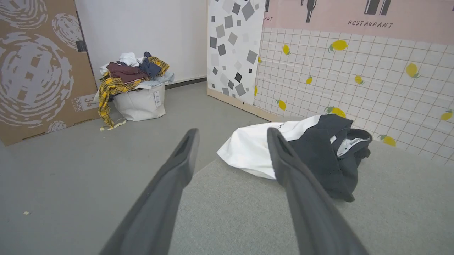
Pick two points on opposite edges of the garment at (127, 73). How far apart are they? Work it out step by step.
Actual span ≈ 21.0 cm
Opposite edges: (109, 70), (144, 77)
Span in pixels = sqrt((144 - 109)^2 + (77 - 70)^2) = 36 px
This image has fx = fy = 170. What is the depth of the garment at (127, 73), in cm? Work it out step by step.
Distance = focal length * actual span / span in pixels = 170 * 21.0 / 36 = 99.2 cm
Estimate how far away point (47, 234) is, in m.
0.555
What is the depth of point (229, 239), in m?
0.242
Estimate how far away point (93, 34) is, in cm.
119.6
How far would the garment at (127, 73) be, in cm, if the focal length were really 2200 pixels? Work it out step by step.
Distance = focal length * actual span / span in pixels = 2200 * 21.0 / 36 = 1283.3 cm
